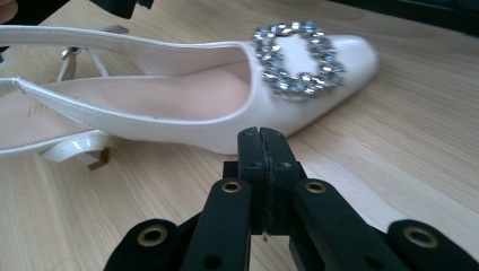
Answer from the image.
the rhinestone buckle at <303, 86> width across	4cm
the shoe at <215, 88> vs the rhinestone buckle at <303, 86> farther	the shoe
